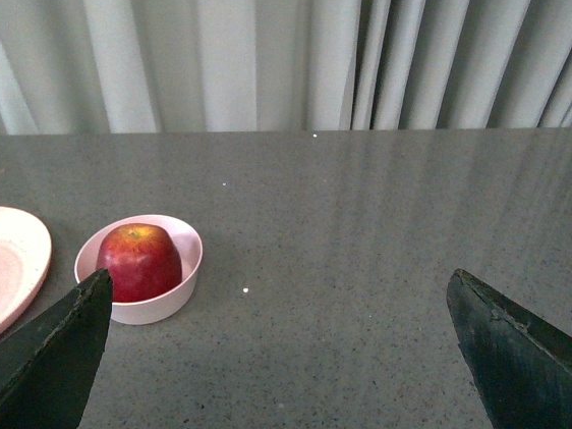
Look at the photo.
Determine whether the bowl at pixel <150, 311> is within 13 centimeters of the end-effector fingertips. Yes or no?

no

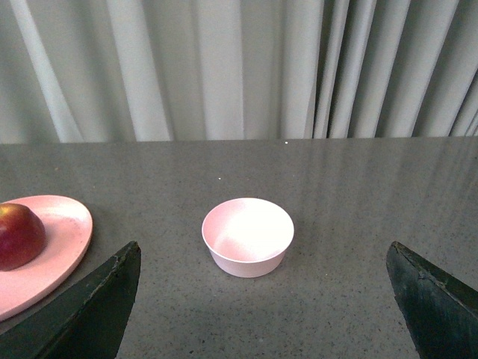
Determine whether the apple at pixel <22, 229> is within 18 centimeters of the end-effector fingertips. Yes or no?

no

